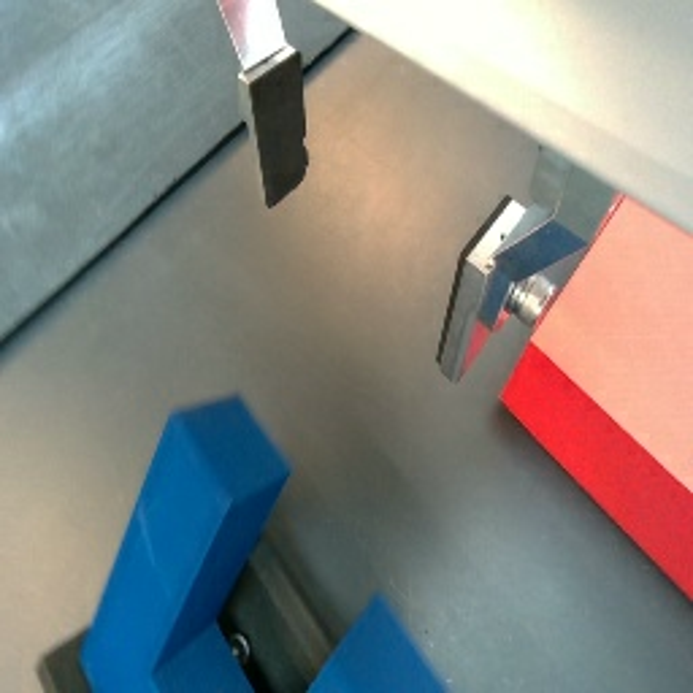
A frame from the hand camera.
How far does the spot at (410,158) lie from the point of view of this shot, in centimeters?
about 28.2 centimeters
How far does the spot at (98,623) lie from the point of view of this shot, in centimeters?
about 15.6 centimeters
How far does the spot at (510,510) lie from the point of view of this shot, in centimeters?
about 20.3 centimeters
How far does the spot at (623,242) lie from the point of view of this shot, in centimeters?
about 18.7 centimeters
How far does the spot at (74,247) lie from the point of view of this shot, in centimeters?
about 25.7 centimeters
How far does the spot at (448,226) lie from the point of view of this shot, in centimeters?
about 26.1 centimeters
